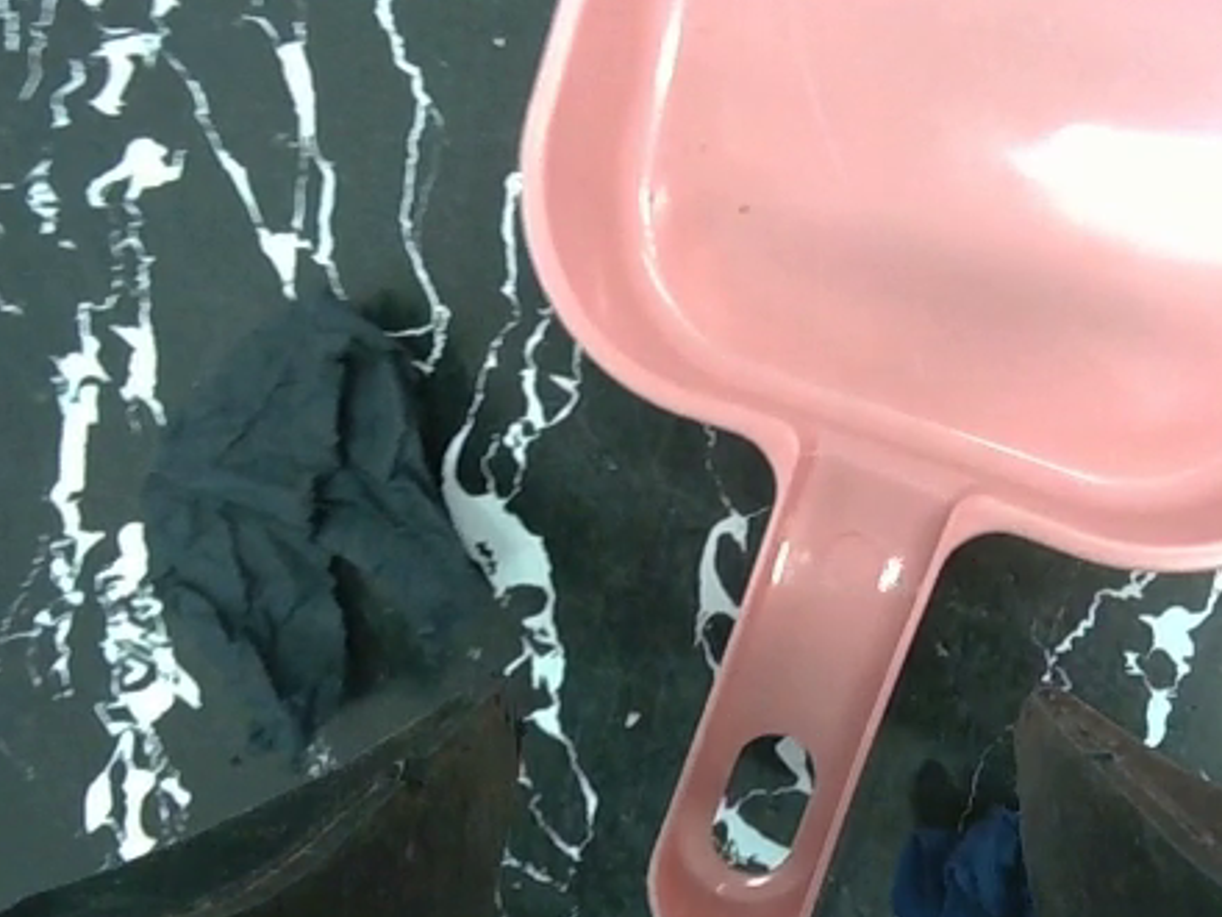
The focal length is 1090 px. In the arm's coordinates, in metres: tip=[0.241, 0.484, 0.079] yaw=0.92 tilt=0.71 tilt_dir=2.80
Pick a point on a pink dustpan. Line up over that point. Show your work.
Pink dustpan: pixel (1078, 223)
Where the gripper would land: (797, 673)
Offset right in the picture: about 0.039 m
Offset up in the picture: about 0.070 m
Picture right, in the arm's axes = (cos(yaw), sin(yaw)) = (cos(0.92), sin(0.92)) = (0.606, 0.796)
Picture up, in the arm's axes = (-sin(yaw), cos(yaw)) = (-0.796, 0.606)
Move = offset right * picture right + offset up * picture up = 0.039 * (0.606, 0.796) + 0.070 * (-0.796, 0.606) = (-0.032, 0.073) m
Target = tip + move = (0.241, 0.484) + (-0.032, 0.073) = (0.209, 0.557) m
Length of the move = sqrt((-0.032)^2 + 0.073^2) = 0.080 m
Lined up before the move (within 0.02 m)? 0.080 >= 0.02, so no
